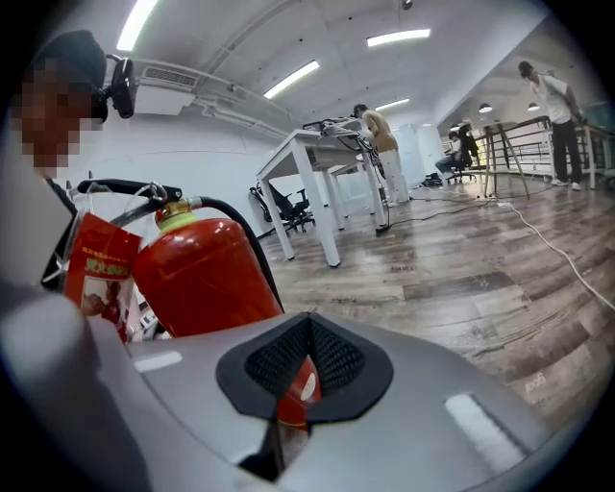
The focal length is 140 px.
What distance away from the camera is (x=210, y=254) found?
9.9 cm

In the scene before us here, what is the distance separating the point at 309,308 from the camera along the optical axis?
54.6 cm

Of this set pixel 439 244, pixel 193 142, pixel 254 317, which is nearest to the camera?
pixel 254 317

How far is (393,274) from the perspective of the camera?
563 millimetres

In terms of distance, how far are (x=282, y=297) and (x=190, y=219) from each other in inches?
25.63

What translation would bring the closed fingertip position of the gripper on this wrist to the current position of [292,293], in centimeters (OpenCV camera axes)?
(-8.4, 20.2, 58.8)

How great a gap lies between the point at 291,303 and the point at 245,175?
3.292 m

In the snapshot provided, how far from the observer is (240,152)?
2882 millimetres

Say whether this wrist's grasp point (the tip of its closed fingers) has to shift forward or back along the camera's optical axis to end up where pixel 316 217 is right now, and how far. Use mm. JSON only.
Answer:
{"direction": "forward", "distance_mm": 648}

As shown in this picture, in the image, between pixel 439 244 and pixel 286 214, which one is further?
pixel 286 214

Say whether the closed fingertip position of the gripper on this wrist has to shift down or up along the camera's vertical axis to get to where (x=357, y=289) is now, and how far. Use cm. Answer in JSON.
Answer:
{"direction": "down", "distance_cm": 14.0}

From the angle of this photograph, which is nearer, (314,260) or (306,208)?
(314,260)

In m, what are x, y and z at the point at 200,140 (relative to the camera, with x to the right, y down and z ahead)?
(-2.159, -1.985, 2.071)

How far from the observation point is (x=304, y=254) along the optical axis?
1.216 meters

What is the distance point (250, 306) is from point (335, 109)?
619.8cm

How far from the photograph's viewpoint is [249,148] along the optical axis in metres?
3.107

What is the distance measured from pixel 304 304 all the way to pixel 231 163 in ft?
10.898

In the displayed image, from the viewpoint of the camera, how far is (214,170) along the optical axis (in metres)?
2.358

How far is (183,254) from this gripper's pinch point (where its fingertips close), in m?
0.100

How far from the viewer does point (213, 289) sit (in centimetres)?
9.6

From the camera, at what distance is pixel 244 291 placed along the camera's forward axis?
114 mm

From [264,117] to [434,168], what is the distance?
581.9 cm

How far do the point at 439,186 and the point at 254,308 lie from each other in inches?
138.32

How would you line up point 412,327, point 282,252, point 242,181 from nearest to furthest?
point 412,327 < point 282,252 < point 242,181

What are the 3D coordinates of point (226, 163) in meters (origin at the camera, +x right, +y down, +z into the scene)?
(-1.777, -1.649, 2.575)

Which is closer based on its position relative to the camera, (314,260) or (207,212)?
(314,260)

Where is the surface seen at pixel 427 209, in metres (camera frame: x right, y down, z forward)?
(1.170, -0.326, 1.215)
